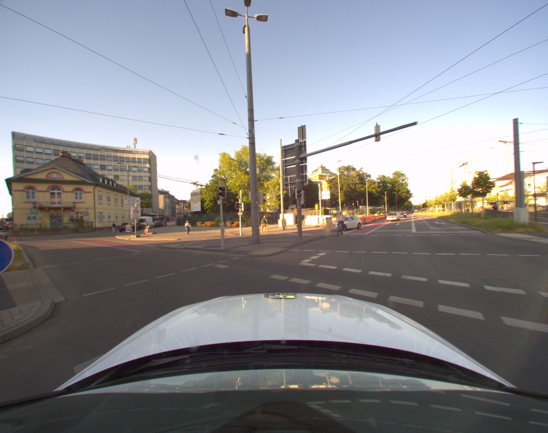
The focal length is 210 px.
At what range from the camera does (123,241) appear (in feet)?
63.3

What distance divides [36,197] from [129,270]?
45154mm

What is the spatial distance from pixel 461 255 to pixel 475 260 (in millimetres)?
702

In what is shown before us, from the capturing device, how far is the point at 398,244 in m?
9.63

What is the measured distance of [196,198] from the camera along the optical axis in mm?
57831

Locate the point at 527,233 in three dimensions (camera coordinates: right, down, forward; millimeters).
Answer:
(13137, 926, 10782)

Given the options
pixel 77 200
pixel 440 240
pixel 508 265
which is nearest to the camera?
pixel 508 265

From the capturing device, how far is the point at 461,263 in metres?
5.79

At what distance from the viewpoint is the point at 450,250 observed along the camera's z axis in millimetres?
7565

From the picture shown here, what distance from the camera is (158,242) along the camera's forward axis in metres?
17.1

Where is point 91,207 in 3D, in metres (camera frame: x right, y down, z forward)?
(-34.71, -1.44, 38.11)

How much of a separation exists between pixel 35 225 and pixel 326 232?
1864 inches

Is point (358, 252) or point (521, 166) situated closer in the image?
point (358, 252)

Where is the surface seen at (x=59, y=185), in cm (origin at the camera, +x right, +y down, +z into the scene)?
(-3812, -514, 3572)

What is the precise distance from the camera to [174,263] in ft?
24.5

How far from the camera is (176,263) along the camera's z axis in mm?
7535

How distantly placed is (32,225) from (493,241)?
183 ft

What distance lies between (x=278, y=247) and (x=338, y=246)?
2.82 m

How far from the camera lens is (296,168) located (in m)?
12.6

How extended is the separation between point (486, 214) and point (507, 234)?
1654 cm

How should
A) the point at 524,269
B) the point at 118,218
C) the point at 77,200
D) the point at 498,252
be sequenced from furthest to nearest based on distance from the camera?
the point at 118,218
the point at 77,200
the point at 498,252
the point at 524,269

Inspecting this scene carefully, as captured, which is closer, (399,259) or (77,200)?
(399,259)
